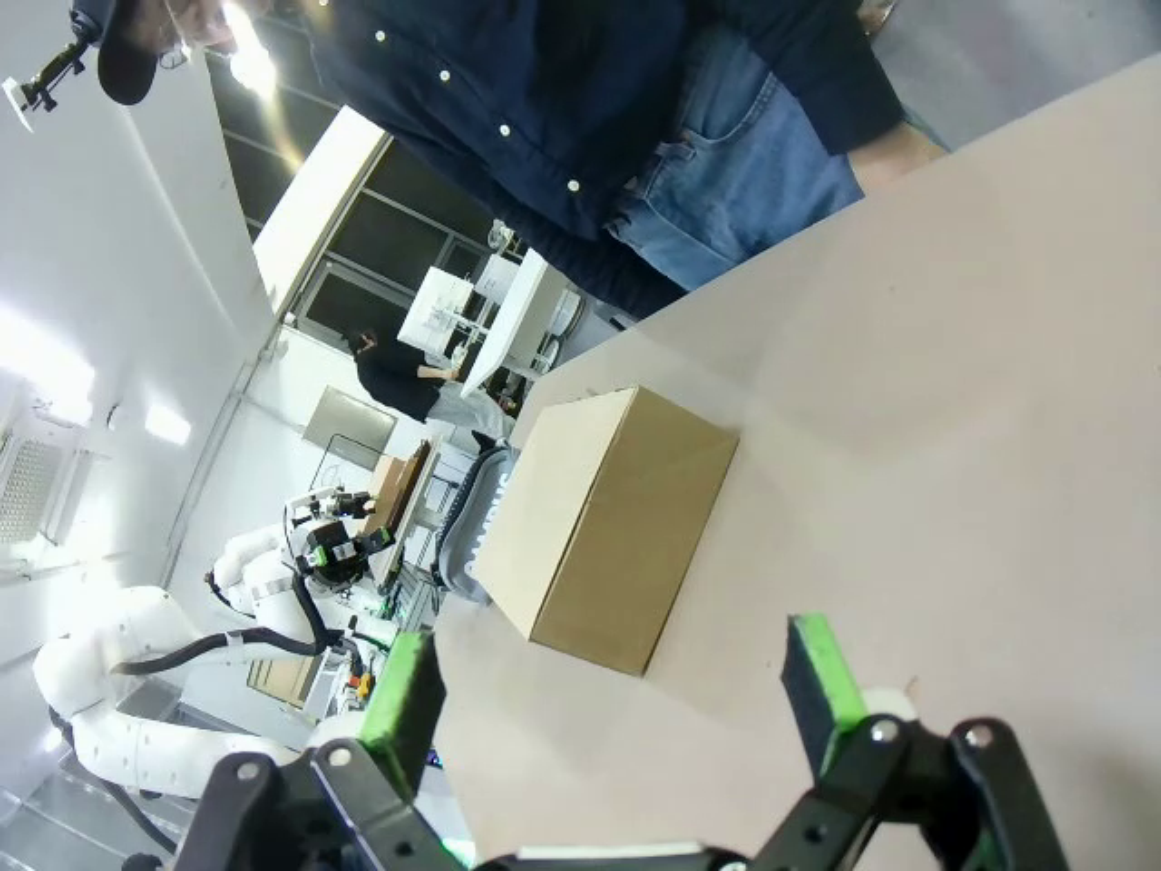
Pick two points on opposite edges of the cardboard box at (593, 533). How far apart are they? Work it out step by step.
Physical span ≈ 18.5 cm
Edges: (548, 645), (652, 393)
Span in pixels = √((652 − 548)² + (645 − 393)²) = 273 px
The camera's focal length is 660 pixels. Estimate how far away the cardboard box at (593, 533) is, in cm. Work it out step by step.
Depth = focal length × physical span / span in pixels = 660 × 18.5 / 273 = 44.7 cm
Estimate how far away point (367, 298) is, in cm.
583.8
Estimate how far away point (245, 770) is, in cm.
8.7
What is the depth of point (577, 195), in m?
0.65
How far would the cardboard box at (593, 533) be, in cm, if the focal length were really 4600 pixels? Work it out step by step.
Depth = focal length × physical span / span in pixels = 4600 × 18.5 / 273 = 311.7 cm
